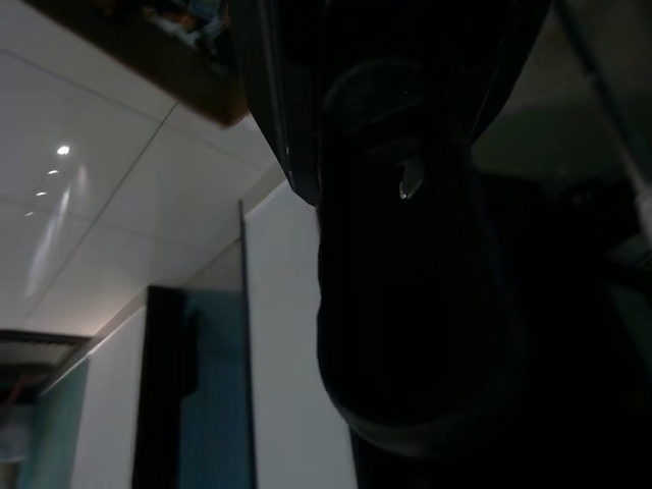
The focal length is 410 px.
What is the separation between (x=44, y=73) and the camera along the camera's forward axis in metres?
0.901

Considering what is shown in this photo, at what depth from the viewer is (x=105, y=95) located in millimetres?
938

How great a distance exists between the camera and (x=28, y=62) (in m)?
0.874

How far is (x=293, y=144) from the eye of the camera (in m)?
0.077

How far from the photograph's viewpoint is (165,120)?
96.4 centimetres

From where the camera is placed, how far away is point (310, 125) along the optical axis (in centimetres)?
7.4
